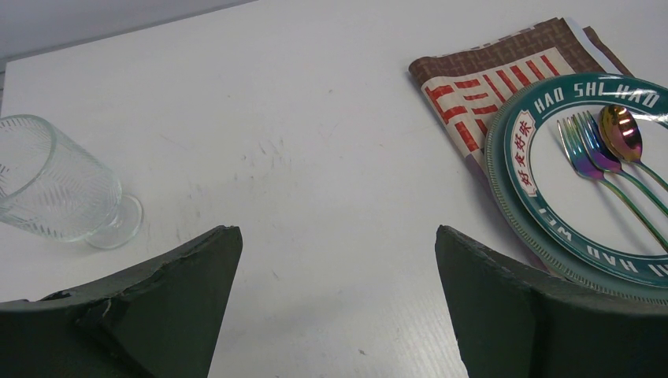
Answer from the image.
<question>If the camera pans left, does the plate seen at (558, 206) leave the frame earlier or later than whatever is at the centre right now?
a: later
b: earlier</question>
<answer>b</answer>
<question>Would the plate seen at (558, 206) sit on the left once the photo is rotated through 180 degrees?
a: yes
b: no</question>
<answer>a</answer>
